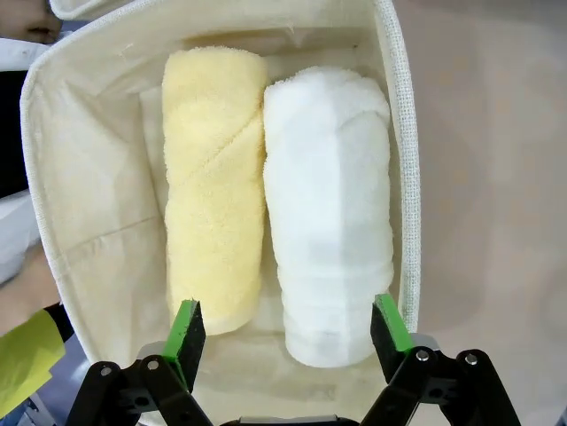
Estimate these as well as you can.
### need distance point 286,19 to point 149,268
In millimetres, please. Tell me briefly.
233mm or so.

### Which has the larger depth value, point 350,251 or point 532,360? Tell me briefly.
I think point 532,360.

### Could you check if point 149,268 is closer to the camera than 590mm?
Yes.

### Which is the more faraway one, point 286,19 or point 472,310? Tell me briefly.
It would be point 472,310.

